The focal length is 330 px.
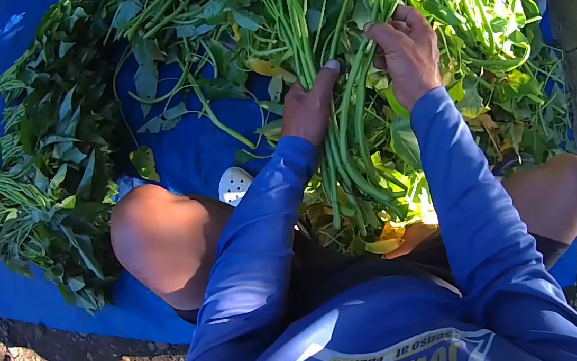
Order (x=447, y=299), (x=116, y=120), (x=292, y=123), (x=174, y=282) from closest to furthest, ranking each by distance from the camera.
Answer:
(x=447, y=299)
(x=174, y=282)
(x=292, y=123)
(x=116, y=120)

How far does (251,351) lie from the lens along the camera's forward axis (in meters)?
0.310

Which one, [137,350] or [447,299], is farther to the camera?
[137,350]

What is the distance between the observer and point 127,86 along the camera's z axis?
2.669 ft

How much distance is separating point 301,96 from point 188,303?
0.313 metres

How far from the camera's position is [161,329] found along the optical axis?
790mm

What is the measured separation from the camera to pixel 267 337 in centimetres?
34.7

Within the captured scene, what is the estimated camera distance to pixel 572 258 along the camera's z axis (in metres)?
0.742

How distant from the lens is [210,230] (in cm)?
41.1

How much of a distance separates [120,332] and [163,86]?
0.702 m

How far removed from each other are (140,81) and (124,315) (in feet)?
2.083

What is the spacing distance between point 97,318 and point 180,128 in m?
0.604

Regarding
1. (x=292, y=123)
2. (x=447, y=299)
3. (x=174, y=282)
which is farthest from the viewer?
(x=292, y=123)

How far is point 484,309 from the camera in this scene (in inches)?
10.77

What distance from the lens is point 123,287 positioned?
0.753 metres

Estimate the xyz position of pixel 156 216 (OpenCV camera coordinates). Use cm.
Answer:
(-16.2, 4.3, 37.4)

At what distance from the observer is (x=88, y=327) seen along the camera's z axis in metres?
0.804

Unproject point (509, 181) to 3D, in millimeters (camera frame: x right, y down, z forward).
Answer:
(386, 1, 479)

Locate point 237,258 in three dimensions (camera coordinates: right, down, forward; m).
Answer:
(-0.063, 0.092, 0.380)

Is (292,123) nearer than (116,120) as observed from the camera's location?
Yes

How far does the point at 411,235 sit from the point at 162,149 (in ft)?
2.120

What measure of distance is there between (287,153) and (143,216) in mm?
198
